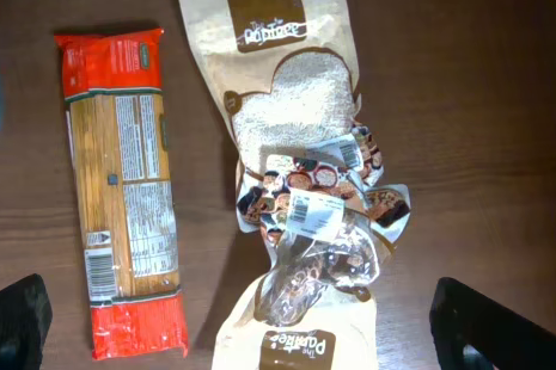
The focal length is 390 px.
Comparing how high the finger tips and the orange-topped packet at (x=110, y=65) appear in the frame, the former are lower.
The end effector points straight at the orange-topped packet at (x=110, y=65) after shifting 117 millimeters to the left and 1 millimeter up.
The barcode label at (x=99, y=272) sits 330 millimeters from the camera.
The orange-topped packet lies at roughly 340 millimeters from the camera.
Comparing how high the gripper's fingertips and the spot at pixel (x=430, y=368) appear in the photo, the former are higher.
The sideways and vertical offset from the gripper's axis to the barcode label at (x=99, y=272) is 122 millimeters to the left and 158 millimeters down.
